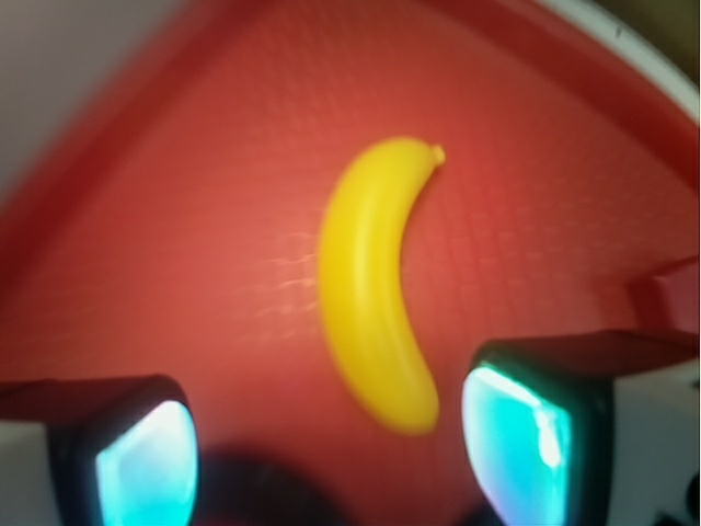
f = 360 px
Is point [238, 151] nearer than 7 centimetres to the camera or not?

nope

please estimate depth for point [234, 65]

15.0 centimetres

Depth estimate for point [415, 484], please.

11.6 centimetres

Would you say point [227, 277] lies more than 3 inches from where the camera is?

yep

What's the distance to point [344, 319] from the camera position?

10.8 centimetres

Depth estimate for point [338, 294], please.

11.0 centimetres

